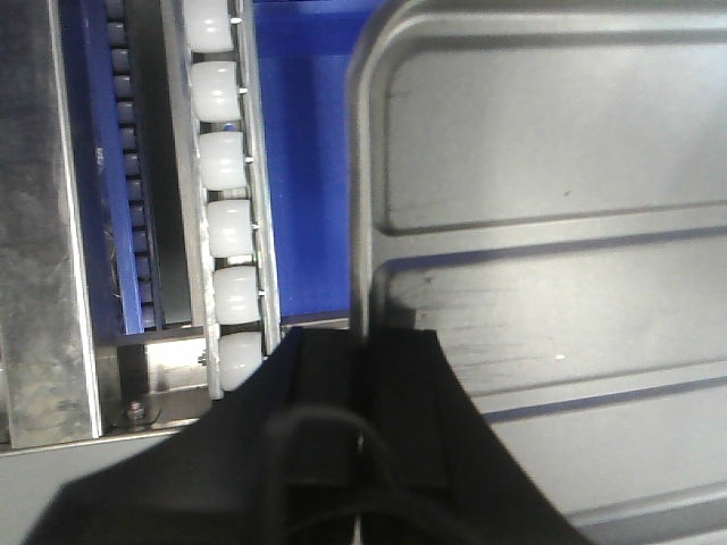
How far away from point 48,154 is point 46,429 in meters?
0.123

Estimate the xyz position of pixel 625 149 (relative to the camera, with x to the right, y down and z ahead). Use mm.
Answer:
(62, -22, 128)

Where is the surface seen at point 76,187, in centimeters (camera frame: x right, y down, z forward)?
(-12.4, -2.7, 25.6)

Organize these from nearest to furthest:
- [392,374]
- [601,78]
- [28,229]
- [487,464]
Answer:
[487,464] < [392,374] < [601,78] < [28,229]

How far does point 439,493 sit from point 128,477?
0.036 m

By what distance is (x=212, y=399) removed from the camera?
271 millimetres

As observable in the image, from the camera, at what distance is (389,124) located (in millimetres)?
112

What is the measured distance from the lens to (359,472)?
0.075 metres

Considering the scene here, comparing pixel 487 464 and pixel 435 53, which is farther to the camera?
pixel 435 53

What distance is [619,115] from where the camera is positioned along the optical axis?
125 mm

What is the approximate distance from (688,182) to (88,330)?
0.782ft

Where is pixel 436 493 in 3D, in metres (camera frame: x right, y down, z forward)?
(0.010, 0.030, 0.068)

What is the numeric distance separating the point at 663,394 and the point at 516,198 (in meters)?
0.071

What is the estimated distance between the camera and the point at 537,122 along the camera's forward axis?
0.397ft

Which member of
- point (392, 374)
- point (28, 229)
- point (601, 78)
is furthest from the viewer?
point (28, 229)

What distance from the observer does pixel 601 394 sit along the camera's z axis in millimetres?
144

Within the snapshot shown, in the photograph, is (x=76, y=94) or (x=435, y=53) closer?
(x=435, y=53)

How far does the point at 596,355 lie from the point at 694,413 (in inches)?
1.39

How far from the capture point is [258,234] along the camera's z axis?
283 mm

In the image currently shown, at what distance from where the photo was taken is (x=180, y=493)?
0.204ft

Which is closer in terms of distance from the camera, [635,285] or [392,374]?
[392,374]

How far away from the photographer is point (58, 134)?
0.830ft

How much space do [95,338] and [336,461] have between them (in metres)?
0.219
